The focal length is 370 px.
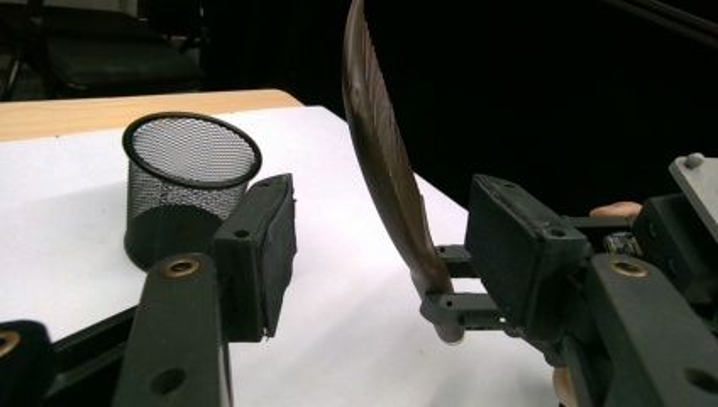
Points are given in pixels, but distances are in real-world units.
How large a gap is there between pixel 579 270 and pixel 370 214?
37.7 centimetres

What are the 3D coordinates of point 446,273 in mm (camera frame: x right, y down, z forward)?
(42, 34, 174)

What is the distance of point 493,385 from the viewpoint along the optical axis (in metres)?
0.32

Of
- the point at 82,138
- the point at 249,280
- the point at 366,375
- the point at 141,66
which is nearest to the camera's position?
the point at 249,280

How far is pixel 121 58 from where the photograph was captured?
941 mm

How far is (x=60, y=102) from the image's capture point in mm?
416

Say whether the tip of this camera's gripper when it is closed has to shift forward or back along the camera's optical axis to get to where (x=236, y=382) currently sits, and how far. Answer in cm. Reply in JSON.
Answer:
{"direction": "forward", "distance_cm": 12.8}

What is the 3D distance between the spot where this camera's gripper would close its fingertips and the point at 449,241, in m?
0.38

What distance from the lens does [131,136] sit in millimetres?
236

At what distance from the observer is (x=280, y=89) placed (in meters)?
1.46

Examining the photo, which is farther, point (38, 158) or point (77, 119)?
point (77, 119)

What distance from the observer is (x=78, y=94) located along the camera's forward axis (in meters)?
0.85

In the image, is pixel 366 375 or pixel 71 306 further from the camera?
pixel 366 375

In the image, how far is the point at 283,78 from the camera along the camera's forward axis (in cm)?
143.7

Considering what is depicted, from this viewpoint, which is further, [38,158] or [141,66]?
[141,66]

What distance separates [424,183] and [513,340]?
10.33 inches

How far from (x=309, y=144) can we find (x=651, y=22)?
85.1 cm

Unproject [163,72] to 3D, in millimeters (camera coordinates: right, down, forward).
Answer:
(-527, -356, 991)

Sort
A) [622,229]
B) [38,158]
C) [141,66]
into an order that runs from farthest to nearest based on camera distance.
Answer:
[141,66] > [38,158] > [622,229]

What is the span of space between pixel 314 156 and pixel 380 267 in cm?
19.7

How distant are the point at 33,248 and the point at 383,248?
0.30 m

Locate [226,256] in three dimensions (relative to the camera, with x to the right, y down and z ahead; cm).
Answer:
(-2.6, 1.1, 7.3)

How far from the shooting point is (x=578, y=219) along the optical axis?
0.686 feet

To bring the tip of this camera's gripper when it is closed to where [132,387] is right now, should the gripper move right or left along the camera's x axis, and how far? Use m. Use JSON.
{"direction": "left", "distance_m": 0.039}

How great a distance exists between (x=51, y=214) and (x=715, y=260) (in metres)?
0.41

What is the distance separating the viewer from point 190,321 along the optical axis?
57 mm

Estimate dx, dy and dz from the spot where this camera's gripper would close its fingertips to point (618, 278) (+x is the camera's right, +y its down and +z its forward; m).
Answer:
(0.037, 0.007, -0.046)
